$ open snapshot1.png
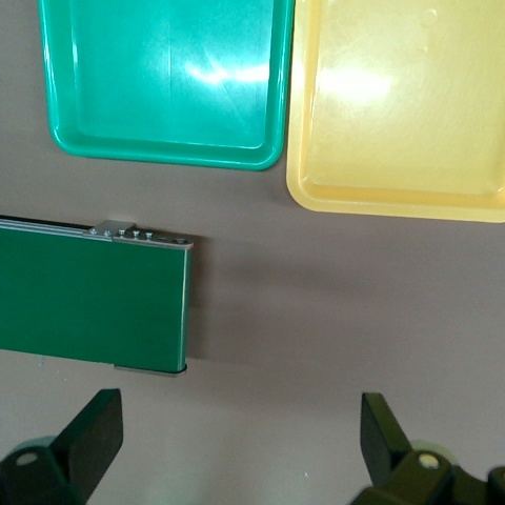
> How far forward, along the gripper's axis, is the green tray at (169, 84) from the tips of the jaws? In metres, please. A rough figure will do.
0.30 meters
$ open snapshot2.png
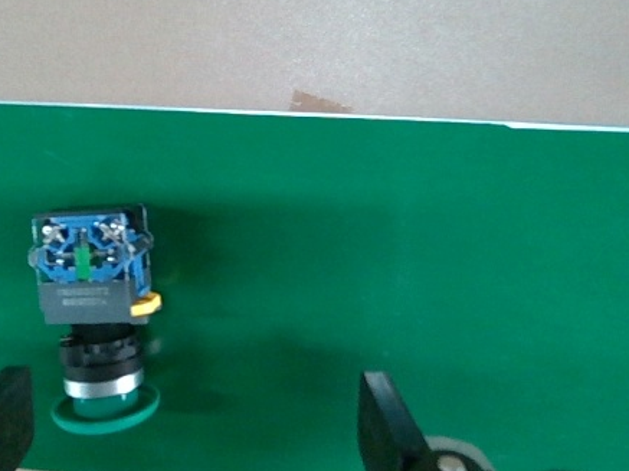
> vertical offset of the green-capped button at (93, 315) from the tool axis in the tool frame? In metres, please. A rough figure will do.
Up 0.01 meters
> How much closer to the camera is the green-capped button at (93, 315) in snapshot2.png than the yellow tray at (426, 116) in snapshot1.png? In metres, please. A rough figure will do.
0.24 meters
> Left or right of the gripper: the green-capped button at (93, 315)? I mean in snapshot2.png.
Left
